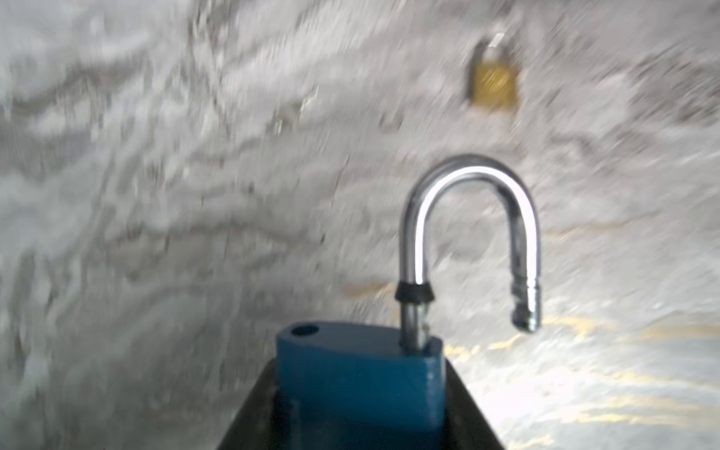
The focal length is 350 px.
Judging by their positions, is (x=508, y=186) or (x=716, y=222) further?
(x=716, y=222)

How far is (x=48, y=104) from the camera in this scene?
0.213 meters

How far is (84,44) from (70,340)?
169 mm

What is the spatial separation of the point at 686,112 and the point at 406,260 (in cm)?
22.4

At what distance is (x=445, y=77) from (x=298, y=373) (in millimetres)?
182

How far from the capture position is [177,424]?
19.3cm

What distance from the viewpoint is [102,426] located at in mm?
194

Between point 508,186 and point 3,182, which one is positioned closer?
point 508,186

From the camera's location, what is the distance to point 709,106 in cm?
19.5

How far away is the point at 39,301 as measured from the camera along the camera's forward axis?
20.2 centimetres

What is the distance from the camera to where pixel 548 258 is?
7.54 inches

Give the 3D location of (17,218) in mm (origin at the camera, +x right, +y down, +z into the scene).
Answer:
(-201, -5, 207)

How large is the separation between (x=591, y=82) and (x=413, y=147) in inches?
4.45

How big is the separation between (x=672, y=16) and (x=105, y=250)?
0.363 m

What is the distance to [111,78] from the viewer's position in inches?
8.37

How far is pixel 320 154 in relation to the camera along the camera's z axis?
0.202 m

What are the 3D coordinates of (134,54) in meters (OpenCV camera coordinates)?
(-0.144, -0.102, 0.214)

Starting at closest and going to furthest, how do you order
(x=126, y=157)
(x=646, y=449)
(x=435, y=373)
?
(x=435, y=373) < (x=646, y=449) < (x=126, y=157)

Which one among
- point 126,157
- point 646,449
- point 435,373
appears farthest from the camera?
point 126,157

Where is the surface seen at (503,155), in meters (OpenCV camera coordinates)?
(0.083, -0.038, 0.197)

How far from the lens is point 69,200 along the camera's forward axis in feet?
0.677

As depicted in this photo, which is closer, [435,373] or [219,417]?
[435,373]

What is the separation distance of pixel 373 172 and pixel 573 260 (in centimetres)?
11.8
